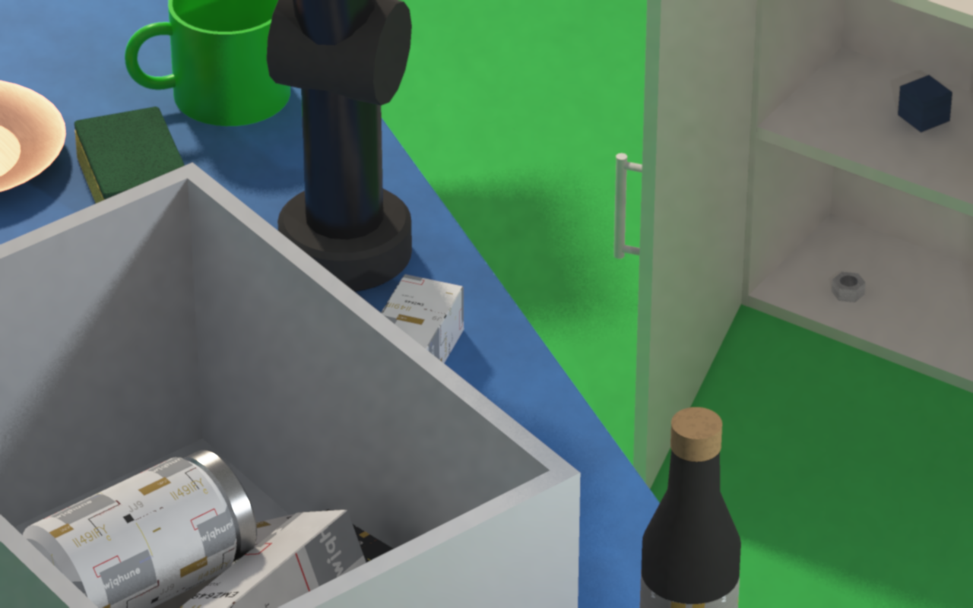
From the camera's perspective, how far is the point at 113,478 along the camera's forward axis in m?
2.58

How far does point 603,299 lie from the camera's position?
4306 millimetres

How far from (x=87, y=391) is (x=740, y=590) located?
150.2cm

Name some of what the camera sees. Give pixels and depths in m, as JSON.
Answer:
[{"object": "bottle", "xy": [692, 524], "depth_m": 2.292}, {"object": "sponge", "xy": [125, 150], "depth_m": 2.836}]

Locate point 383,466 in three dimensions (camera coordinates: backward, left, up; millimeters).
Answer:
(-2420, 65, -102)

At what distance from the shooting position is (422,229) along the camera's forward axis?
9.237 feet

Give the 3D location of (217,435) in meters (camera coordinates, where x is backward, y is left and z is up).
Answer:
(-2.597, 0.181, -0.089)

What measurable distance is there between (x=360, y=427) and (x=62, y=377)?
21.4 centimetres

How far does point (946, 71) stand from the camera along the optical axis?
165.64 inches

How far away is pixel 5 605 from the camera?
223.3cm

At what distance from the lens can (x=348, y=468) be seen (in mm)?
2460

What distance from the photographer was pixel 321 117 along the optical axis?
2.69 metres

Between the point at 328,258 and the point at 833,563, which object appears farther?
the point at 833,563

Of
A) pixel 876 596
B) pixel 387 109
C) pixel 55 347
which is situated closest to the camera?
pixel 55 347

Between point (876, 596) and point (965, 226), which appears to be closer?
point (876, 596)

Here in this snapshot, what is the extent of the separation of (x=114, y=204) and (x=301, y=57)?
0.795 feet

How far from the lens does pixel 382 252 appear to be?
2.74 metres

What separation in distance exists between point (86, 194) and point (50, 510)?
365 millimetres
